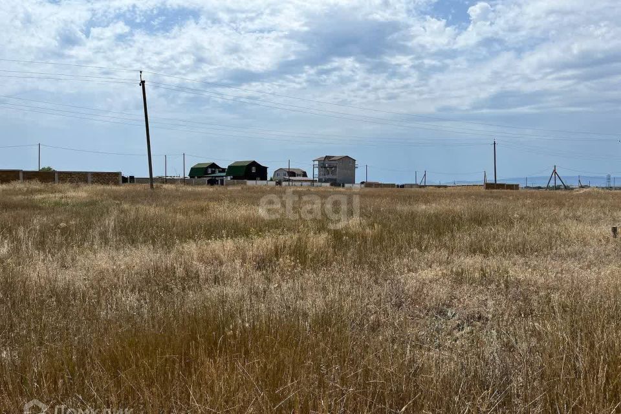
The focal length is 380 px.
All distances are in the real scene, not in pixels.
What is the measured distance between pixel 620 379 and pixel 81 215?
1412 cm

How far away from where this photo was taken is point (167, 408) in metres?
2.22

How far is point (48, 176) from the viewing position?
46.6 m

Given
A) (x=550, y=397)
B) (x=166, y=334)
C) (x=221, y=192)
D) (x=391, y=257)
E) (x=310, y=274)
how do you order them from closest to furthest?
(x=550, y=397) → (x=166, y=334) → (x=310, y=274) → (x=391, y=257) → (x=221, y=192)

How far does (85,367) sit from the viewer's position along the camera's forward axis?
8.77 feet

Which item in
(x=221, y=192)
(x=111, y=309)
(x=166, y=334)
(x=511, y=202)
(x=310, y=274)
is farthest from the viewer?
(x=221, y=192)

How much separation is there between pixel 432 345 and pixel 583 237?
7.54 metres

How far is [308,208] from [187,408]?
1332 centimetres

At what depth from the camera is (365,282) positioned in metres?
5.20

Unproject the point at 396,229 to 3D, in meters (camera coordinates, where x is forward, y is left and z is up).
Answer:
(9.90, -2.22, -0.59)

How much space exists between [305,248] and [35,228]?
6.86 metres

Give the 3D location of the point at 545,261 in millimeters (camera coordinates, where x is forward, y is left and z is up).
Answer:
(6555, -4033, -926)

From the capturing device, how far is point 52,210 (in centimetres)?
1413

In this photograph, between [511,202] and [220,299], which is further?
[511,202]

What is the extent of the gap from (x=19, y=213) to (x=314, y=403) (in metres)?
13.8

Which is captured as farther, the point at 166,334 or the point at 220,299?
the point at 220,299

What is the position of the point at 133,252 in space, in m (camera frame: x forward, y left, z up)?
(6.86, 3.18, -0.82)

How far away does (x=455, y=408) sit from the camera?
2.22 m

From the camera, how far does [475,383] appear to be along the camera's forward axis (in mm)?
2639

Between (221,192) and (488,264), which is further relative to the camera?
(221,192)

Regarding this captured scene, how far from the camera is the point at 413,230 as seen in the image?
9.70m

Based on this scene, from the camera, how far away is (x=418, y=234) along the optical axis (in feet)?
30.6

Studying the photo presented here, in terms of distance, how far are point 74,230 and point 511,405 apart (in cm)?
978
